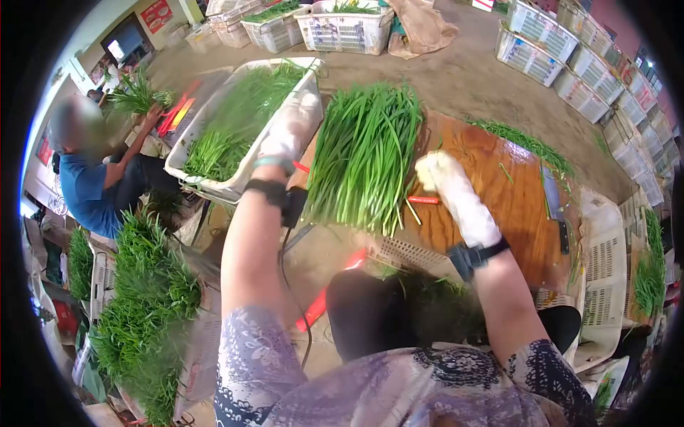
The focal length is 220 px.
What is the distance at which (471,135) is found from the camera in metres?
0.531

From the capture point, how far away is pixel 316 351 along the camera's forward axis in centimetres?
71.0

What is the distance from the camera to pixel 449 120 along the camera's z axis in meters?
0.555

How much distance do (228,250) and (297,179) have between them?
0.303 metres

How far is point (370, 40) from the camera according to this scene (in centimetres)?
113.2

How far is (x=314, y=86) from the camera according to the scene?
0.788m

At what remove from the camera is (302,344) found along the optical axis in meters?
0.700

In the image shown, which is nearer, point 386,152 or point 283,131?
point 283,131

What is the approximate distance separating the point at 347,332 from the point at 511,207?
0.504 m

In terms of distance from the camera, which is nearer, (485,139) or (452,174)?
(452,174)

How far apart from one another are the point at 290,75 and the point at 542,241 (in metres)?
1.019

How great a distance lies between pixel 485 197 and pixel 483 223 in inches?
9.12

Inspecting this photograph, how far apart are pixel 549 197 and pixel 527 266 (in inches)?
9.20

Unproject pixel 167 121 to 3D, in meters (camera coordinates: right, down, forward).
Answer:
(-0.889, -0.437, 0.675)

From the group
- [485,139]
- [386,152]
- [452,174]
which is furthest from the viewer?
[485,139]

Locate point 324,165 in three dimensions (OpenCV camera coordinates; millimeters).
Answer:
(-66, -101, 449)

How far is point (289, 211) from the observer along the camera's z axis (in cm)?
34.0

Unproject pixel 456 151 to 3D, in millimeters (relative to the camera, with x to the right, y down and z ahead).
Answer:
(264, -162, 514)

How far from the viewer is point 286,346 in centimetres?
19.9

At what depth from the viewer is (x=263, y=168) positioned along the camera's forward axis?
300mm

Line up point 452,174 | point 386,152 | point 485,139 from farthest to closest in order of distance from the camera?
1. point 485,139
2. point 386,152
3. point 452,174

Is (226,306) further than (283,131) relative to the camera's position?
No

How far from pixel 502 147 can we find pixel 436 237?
35.8cm
